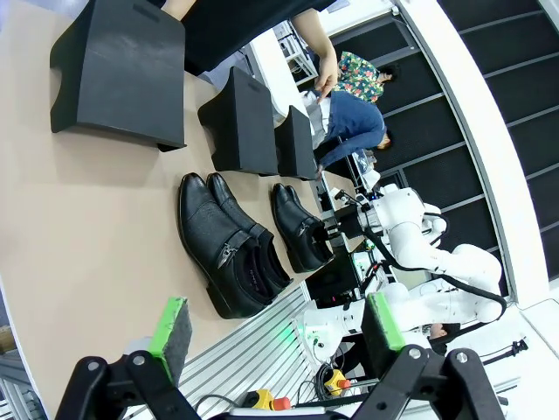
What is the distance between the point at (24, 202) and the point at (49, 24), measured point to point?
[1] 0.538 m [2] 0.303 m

2

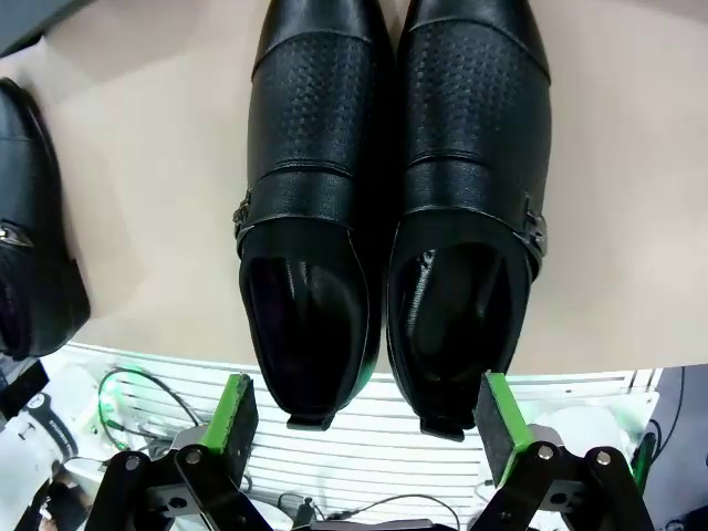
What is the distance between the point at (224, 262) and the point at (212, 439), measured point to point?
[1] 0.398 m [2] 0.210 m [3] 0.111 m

2

